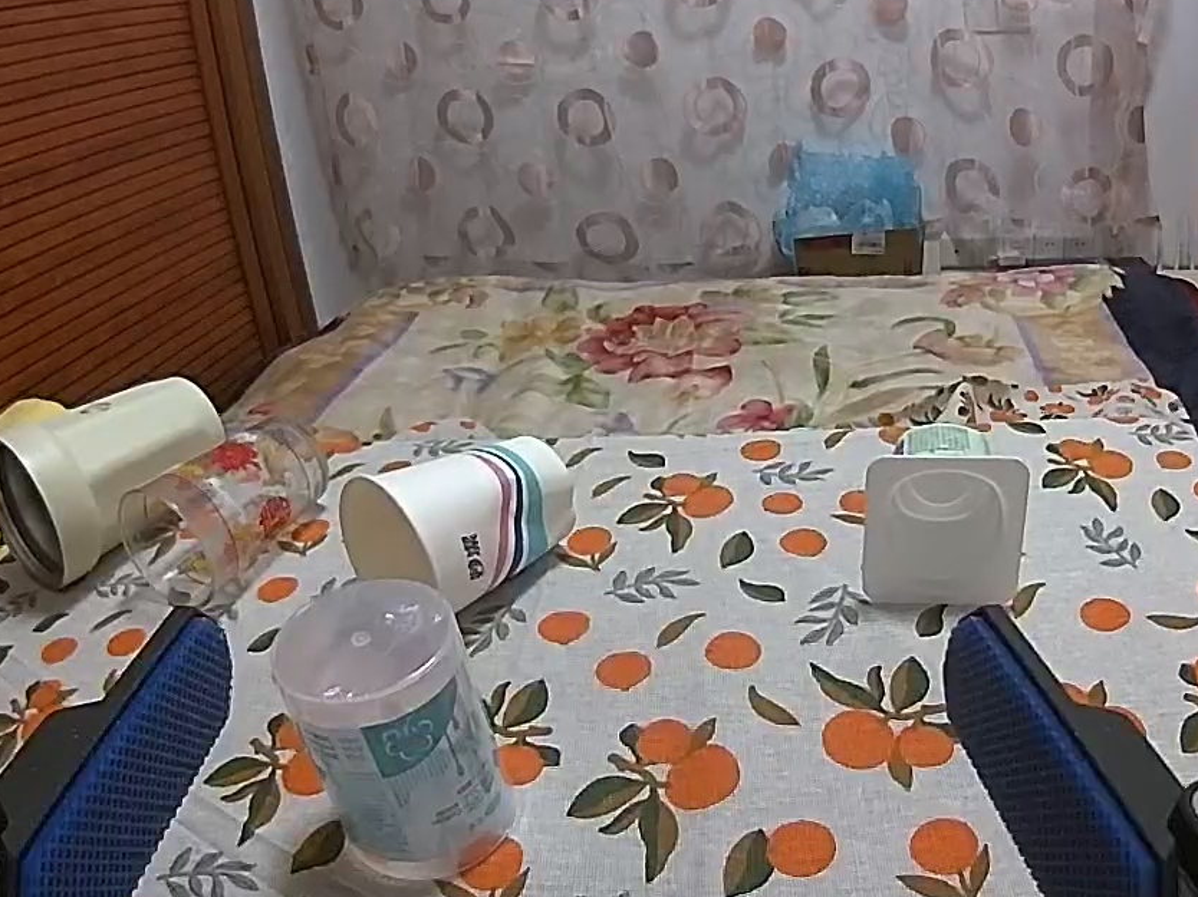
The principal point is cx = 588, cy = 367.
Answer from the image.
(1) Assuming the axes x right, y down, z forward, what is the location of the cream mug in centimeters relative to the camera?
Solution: [-25.7, 5.4, 41.3]
